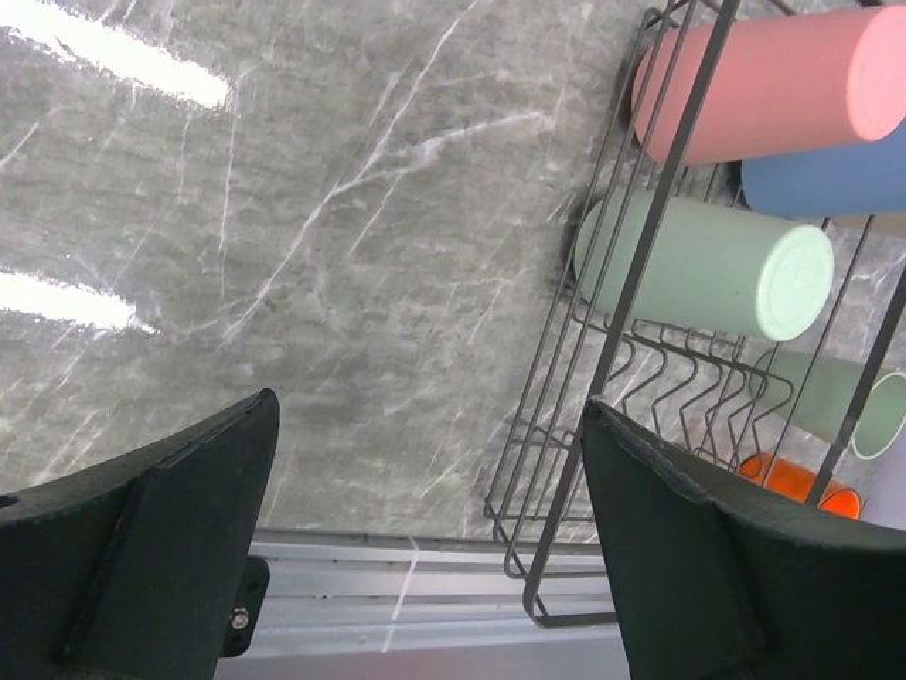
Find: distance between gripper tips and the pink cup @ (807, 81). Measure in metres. 0.264 m.
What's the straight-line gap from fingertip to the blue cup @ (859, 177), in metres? 0.360 m.
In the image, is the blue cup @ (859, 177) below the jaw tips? No.
